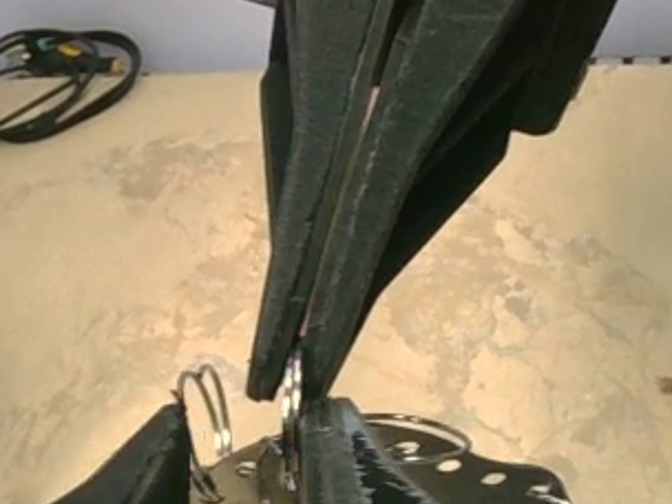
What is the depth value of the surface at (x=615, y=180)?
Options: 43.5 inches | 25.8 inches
25.8 inches
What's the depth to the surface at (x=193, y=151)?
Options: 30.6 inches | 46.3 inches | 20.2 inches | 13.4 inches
30.6 inches
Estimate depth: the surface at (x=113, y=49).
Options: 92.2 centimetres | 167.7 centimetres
92.2 centimetres
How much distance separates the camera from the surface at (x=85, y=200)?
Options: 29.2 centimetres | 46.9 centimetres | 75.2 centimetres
75.2 centimetres
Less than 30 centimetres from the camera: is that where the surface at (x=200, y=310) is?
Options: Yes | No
No
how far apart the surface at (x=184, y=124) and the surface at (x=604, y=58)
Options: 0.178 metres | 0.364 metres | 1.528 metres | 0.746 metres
0.364 metres
